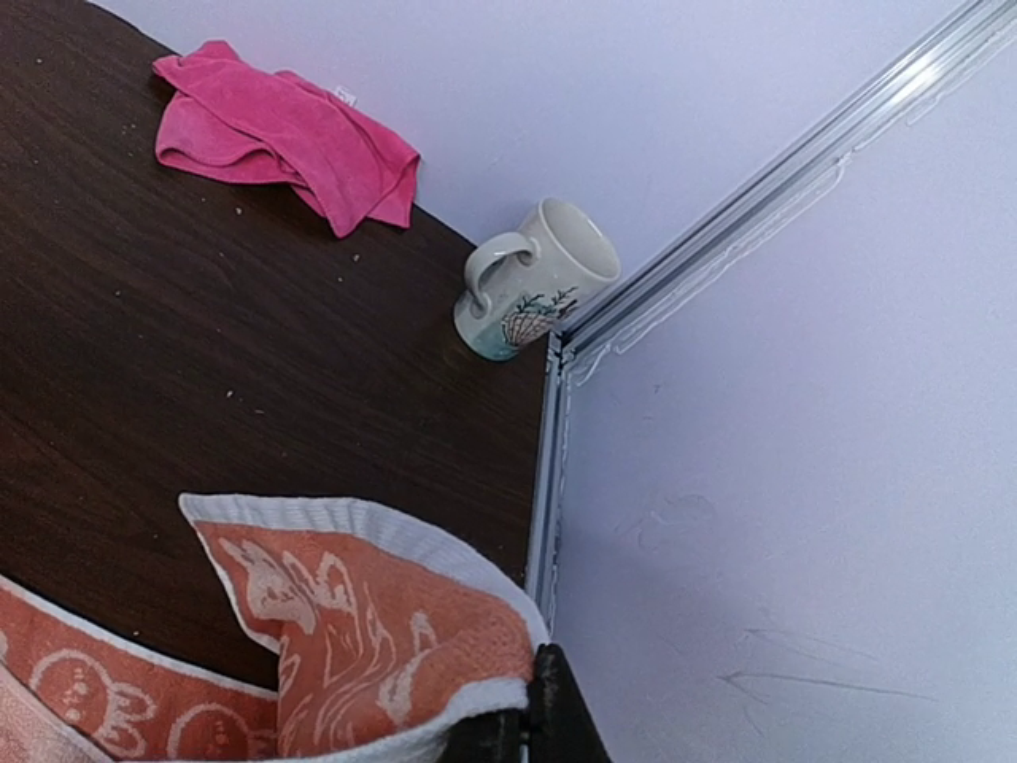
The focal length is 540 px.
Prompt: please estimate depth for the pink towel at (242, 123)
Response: Depth: 39 centimeters.

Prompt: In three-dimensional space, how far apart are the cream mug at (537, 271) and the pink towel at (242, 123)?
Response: 29 centimeters or so.

